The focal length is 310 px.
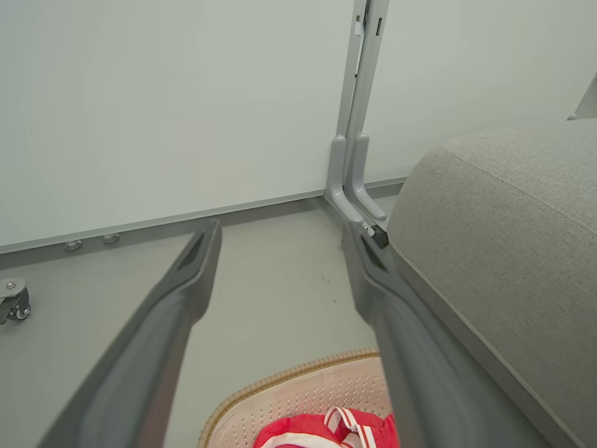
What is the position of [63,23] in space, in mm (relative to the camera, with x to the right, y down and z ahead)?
(-372, -319, 430)

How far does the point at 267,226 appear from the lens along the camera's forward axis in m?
0.829

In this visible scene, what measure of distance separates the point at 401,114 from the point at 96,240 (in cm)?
85.8

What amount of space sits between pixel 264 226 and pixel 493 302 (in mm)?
536

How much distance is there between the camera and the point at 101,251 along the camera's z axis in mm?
707

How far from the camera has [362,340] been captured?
0.591m

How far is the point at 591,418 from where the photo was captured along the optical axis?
0.358 meters

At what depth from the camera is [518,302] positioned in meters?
0.418

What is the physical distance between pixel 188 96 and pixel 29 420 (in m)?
0.610

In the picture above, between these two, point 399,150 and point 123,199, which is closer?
point 123,199

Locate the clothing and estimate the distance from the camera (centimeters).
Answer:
[334,429], 41.5 centimeters

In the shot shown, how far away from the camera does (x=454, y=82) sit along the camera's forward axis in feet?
2.706

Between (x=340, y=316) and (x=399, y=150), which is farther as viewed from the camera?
(x=399, y=150)

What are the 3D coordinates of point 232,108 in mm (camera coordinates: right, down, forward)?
(-138, -244, 627)

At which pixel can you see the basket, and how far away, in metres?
(285, 392), 0.388 metres

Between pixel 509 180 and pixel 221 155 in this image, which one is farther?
pixel 221 155

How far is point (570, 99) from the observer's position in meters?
1.088

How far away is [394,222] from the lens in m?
0.632

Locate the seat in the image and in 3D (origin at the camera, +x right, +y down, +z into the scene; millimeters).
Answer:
(546,236), at (305, 16, 392)

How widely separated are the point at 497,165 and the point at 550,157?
7.4cm
